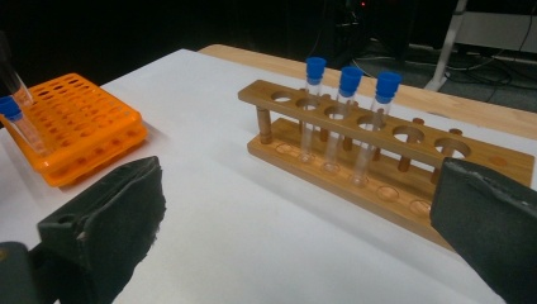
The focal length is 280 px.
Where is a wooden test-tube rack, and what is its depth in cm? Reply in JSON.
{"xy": [395, 194], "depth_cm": 25.5}
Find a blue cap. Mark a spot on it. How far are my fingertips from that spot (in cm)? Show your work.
Where the fingertips would meet: at (289, 167), depth: about 11.2 cm
Blue cap: at (388, 80), depth: about 19.7 cm
Ahead = object depth - fingertip depth = 19.7 - 11.2 = 8.5 cm
Right of the fingertips: about 7.7 cm
Down from the fingertips: about -5.8 cm
Total distance = sqrt(ahead^2 + right^2 + down^2) = sqrt(8.5^2 + 7.7^2 + (-5.8)^2) = 12.9 cm
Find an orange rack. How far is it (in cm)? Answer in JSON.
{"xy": [90, 128], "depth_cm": 33.5}
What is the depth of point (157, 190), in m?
0.08
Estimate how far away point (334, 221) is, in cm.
25.7
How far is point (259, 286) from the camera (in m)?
0.22
